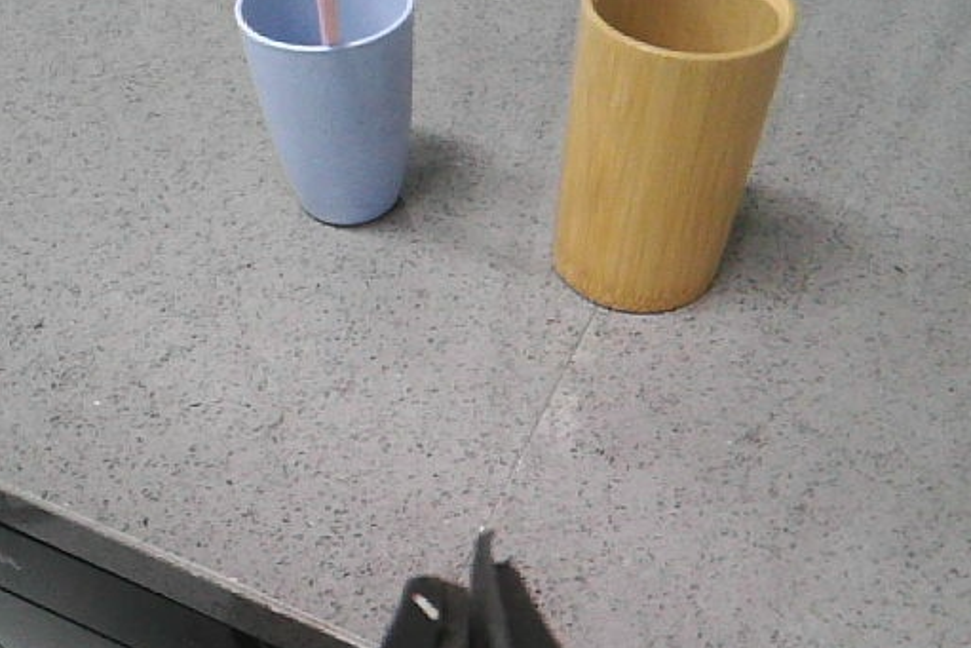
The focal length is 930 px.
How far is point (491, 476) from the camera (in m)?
0.379
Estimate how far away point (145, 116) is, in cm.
54.2
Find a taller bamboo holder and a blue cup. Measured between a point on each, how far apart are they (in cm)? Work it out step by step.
Taller bamboo holder: pixel (685, 35), depth ≈ 40.7 cm
Blue cup: pixel (333, 101), depth ≈ 41.0 cm
Offset in the image plane ≈ 15.5 cm
Depth offset = 41.0 − 40.7 = 0.3 cm
Straight-line distance = √(offset in the image plane² + depth offset²) = √(15.5² + 0.3²) = 15.5 cm
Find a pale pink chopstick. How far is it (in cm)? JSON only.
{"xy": [325, 29], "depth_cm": 39.7}
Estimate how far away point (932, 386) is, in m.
0.408
